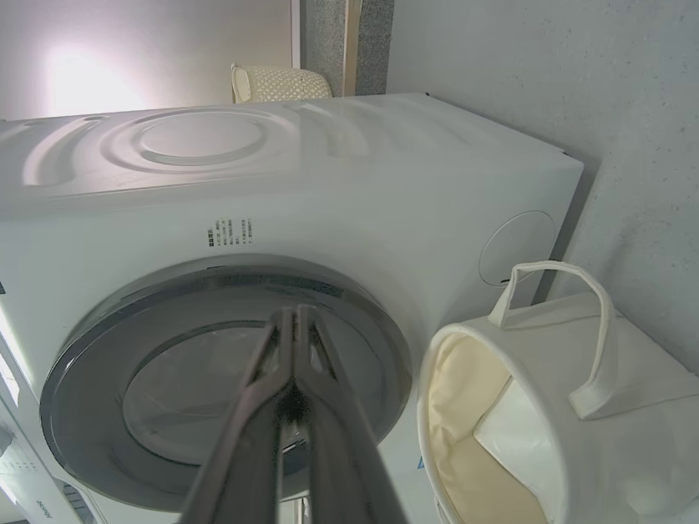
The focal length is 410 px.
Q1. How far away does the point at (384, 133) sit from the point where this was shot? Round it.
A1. 0.61 m

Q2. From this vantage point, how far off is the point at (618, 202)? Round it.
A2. 0.53 m

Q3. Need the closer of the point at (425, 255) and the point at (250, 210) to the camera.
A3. the point at (250, 210)

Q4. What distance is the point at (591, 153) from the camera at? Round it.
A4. 0.56 m

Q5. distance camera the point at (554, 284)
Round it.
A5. 0.63 m

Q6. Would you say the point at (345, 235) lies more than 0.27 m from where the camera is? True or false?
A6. true

